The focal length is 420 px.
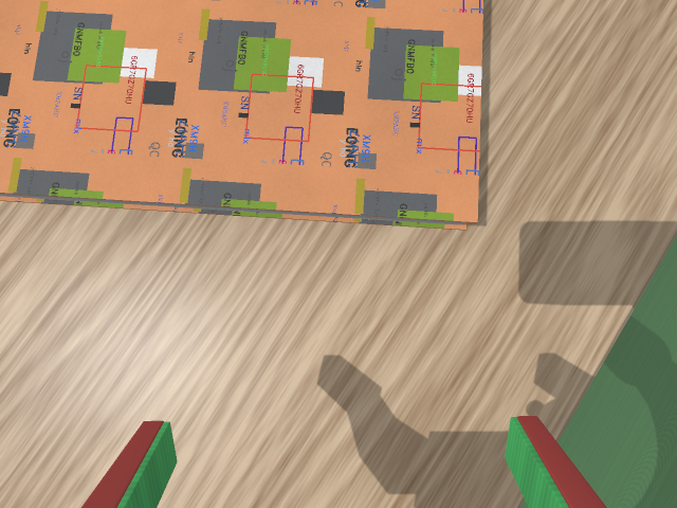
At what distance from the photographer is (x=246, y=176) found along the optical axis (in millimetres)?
133

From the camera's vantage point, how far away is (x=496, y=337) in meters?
0.138

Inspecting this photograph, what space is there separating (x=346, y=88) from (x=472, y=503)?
0.139 m

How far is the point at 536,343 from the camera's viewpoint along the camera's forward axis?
0.453 feet

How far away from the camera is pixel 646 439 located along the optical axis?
527 millimetres

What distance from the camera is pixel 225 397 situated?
13.8 centimetres

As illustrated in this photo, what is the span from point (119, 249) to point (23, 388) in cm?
5.5

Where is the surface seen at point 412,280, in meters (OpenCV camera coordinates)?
(0.025, 0.009, 0.141)

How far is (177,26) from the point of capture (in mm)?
140

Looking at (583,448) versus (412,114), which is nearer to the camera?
(412,114)

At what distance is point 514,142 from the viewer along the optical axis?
0.147 meters

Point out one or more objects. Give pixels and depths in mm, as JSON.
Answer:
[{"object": "book", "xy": [245, 107], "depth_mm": 136}]

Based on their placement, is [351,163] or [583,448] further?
[583,448]

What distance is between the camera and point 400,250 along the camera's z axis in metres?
0.143

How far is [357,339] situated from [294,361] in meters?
0.022

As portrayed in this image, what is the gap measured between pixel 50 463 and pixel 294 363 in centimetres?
8.6

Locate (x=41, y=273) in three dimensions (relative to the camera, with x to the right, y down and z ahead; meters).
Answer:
(-0.102, 0.007, 0.144)
